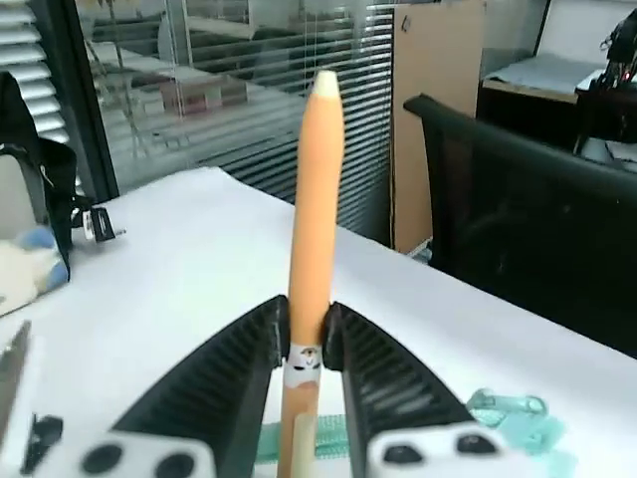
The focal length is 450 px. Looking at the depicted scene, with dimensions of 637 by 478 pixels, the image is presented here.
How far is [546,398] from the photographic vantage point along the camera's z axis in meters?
0.413

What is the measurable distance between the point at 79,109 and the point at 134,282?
312 millimetres

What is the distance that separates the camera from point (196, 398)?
92mm

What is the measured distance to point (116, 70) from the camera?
0.709 m

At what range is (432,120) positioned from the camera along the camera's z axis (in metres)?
0.562

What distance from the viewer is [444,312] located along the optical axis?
506 millimetres

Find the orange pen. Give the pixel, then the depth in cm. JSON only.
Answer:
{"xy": [317, 199], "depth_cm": 12.7}

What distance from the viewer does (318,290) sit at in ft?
0.449

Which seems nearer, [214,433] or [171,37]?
[214,433]

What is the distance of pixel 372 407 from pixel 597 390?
42.4 cm

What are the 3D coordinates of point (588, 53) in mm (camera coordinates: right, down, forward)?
(1177, -840, 2029)

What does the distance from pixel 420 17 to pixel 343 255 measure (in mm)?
827

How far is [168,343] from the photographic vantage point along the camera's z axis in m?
0.451

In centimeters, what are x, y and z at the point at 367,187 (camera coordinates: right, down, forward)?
(11.9, -15.5, 134.1)

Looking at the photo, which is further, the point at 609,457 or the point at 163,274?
the point at 163,274

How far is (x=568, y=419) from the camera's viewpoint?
1.296ft

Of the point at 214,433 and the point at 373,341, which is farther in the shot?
the point at 373,341

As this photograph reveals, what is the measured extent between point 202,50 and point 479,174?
544 millimetres
